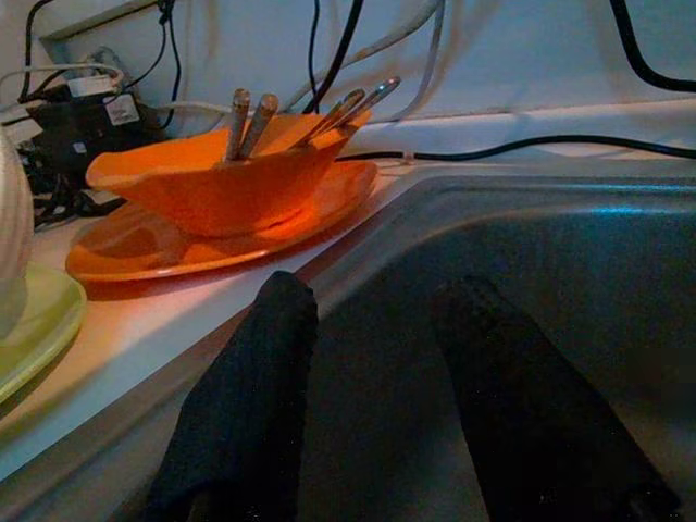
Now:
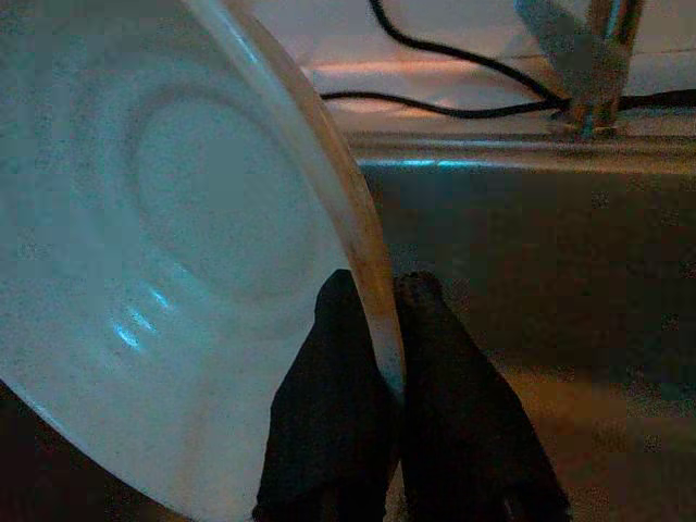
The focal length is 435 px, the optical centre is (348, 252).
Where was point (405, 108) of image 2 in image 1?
[626, 151]
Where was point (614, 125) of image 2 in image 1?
out of view
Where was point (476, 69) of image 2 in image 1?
out of view
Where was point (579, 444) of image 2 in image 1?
out of view
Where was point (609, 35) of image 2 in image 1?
out of view
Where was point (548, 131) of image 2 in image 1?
out of view
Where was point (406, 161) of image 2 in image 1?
[650, 208]
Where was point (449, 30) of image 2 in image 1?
[692, 67]
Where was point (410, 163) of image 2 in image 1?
[655, 210]
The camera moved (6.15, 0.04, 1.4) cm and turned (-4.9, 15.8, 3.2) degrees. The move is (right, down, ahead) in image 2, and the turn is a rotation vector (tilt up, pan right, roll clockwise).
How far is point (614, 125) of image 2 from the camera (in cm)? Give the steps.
Match in image 1: out of view, so can't triangulate
Depth by eye ≈ 24.9 cm
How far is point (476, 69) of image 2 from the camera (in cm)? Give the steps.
Match in image 1: out of view, so can't triangulate
Depth by eye ≈ 30.6 cm
